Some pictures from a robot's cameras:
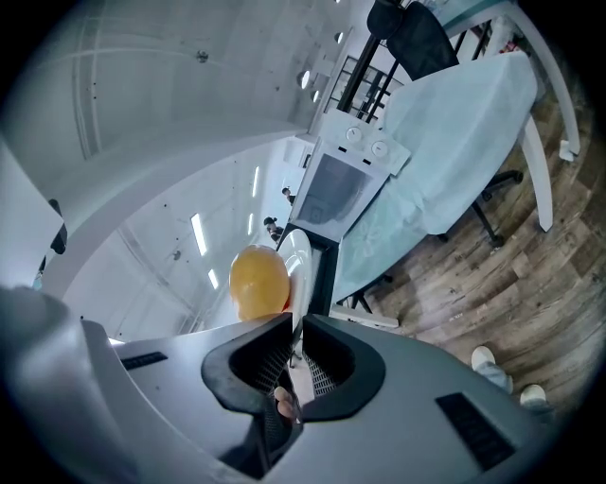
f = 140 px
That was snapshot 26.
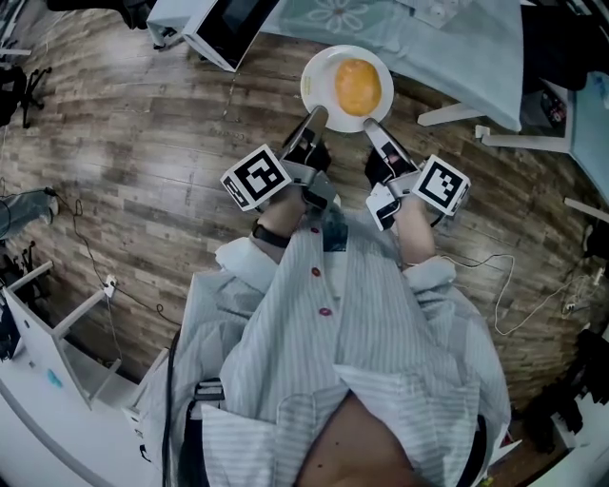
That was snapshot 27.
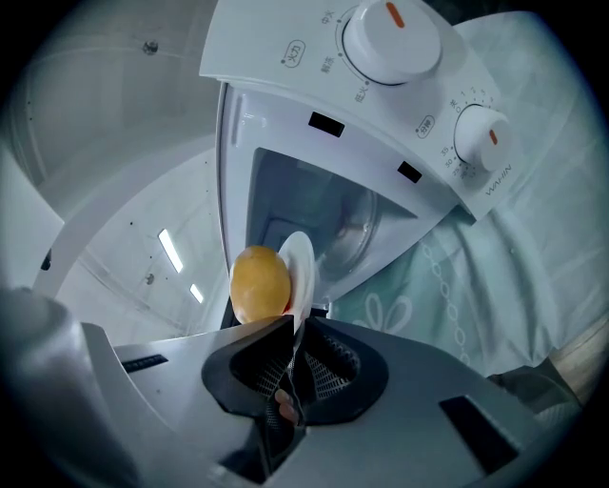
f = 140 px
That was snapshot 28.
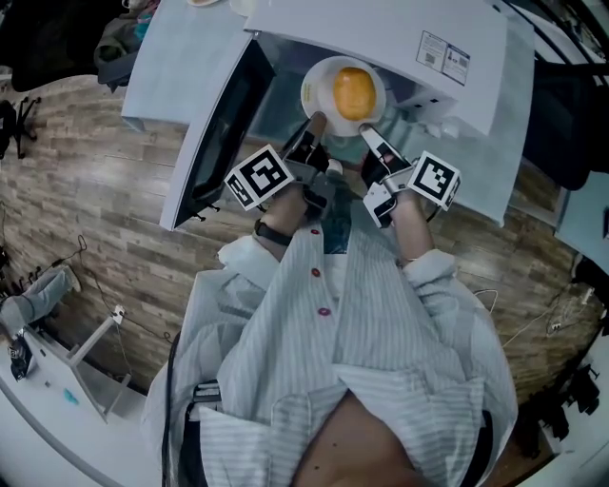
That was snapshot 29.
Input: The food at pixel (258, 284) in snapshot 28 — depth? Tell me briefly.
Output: Looks like 125 mm.
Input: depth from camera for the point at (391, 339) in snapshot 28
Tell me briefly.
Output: Depth: 63 mm.
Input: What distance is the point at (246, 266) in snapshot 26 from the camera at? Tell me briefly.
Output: Depth: 126 mm.
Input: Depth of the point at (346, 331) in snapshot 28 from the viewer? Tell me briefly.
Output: Roughly 76 mm from the viewpoint.
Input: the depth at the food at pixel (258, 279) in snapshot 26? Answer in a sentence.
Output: It's about 124 mm away.
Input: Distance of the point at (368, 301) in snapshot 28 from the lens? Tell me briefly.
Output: Roughly 195 mm.
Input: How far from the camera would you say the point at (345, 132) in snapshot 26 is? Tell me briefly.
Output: Roughly 262 mm from the viewpoint.
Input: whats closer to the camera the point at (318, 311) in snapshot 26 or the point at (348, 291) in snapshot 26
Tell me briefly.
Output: Closer: the point at (318, 311) in snapshot 26
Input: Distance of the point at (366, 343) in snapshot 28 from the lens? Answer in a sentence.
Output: I'd estimate 62 mm.
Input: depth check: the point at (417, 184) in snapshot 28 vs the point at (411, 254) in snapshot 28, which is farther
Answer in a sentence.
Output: The point at (411, 254) in snapshot 28 sits farther back.
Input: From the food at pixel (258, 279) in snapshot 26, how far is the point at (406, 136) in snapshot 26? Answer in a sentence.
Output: My estimate is 490 mm.
